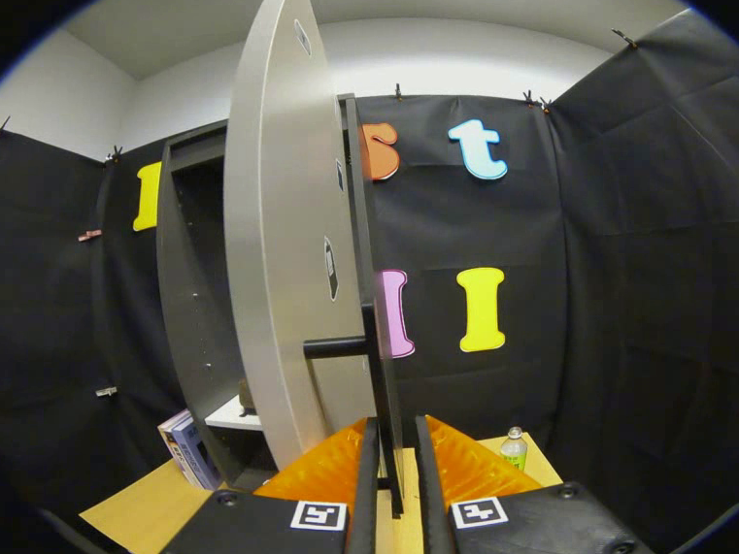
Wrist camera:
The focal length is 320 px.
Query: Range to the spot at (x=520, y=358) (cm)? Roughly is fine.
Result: approx. 95 cm
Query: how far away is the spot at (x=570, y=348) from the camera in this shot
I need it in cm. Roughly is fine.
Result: approx. 92 cm
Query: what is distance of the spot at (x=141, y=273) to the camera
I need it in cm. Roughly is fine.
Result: approx. 98 cm
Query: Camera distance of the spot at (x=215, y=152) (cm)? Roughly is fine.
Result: approx. 49 cm
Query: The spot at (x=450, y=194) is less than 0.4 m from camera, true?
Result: no
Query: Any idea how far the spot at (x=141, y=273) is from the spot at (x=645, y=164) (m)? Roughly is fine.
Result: approx. 1.66 m
